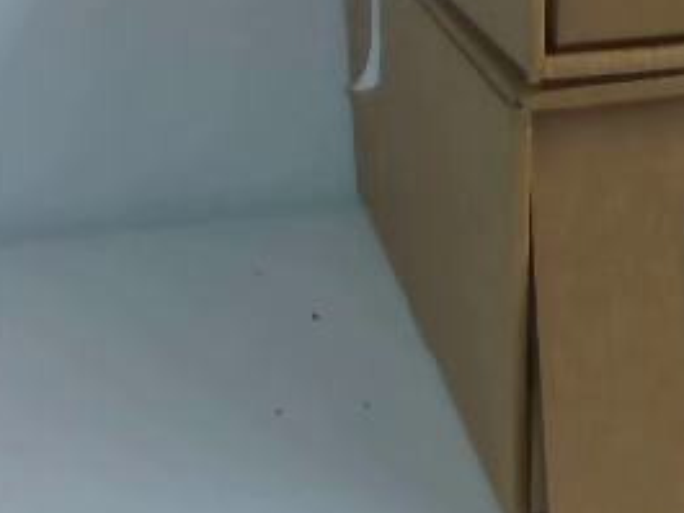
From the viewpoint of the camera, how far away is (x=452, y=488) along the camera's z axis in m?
0.523

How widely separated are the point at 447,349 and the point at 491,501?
0.264 feet

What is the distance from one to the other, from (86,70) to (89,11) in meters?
0.028

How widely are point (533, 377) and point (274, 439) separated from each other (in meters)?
0.131

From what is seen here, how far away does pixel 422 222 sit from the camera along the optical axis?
61.0 cm

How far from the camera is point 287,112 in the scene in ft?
2.559

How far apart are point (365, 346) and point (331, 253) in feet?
0.351

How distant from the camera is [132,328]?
66.9 centimetres

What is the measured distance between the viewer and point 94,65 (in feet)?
2.494

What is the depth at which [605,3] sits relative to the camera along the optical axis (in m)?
0.422

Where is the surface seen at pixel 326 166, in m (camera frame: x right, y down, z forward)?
(-0.008, -0.045, 0.792)

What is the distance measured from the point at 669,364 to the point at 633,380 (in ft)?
0.038

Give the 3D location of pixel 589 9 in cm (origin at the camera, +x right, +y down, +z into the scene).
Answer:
(6.6, -6.5, 42.1)

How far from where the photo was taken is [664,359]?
461 millimetres

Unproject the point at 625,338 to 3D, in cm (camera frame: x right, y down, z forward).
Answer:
(8.3, 2.4, 45.7)

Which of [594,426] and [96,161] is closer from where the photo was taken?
[594,426]

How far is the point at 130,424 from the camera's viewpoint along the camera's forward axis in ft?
1.919

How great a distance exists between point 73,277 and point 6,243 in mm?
66

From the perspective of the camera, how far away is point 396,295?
681 millimetres

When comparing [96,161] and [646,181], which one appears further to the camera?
[96,161]

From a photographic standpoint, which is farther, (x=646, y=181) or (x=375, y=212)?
(x=375, y=212)
